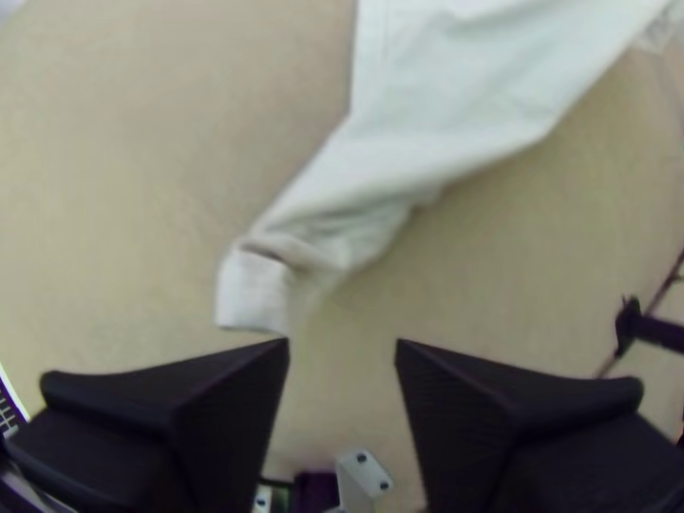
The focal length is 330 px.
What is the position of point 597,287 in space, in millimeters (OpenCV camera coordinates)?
(245, 28, 244)

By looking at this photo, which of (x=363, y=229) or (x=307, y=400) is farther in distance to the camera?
(x=307, y=400)

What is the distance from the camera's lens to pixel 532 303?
0.775 ft

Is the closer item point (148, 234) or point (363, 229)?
point (363, 229)

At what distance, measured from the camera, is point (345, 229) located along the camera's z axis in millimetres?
160

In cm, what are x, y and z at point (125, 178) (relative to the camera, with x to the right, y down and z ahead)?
(-16.2, -6.0, 20.2)

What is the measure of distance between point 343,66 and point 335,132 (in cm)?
5.9

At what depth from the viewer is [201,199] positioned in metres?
0.21

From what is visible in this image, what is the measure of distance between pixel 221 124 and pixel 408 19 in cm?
16.7

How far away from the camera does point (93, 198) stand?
0.656 ft

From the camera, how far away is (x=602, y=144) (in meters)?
0.24

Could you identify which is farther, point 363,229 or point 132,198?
point 132,198

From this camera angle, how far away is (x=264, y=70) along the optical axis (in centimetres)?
20.8

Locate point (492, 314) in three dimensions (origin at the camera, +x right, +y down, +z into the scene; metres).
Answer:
(0.117, 0.045, 0.233)

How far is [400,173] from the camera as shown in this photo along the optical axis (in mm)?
161

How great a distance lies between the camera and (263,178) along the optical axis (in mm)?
212

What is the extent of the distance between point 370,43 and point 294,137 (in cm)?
9.7

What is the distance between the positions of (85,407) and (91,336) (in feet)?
0.79

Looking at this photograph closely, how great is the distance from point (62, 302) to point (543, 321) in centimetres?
41.2

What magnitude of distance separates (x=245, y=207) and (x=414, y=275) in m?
0.12

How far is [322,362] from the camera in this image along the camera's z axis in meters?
0.22
